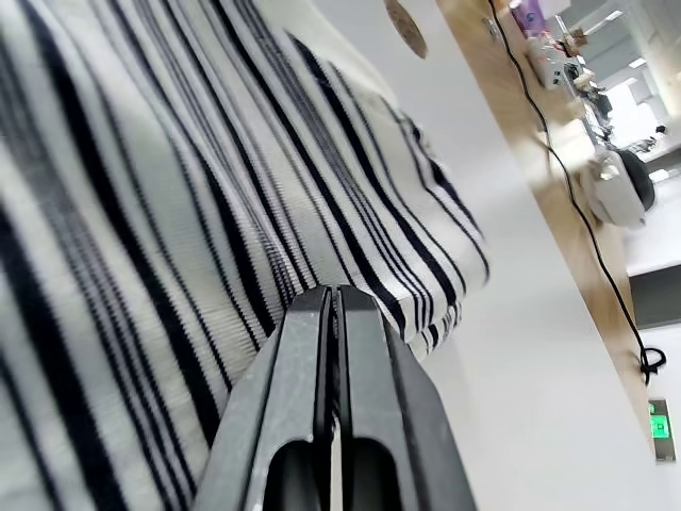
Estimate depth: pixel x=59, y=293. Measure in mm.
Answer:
Roughly 65 millimetres.
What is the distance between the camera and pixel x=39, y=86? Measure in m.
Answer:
Roughly 0.07 metres.
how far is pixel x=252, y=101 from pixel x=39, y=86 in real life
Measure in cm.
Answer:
Roughly 6 centimetres.
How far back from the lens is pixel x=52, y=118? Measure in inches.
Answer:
Roughly 3 inches.
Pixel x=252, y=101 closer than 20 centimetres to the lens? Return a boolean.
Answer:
True
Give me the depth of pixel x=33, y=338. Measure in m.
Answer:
Roughly 0.06 metres.
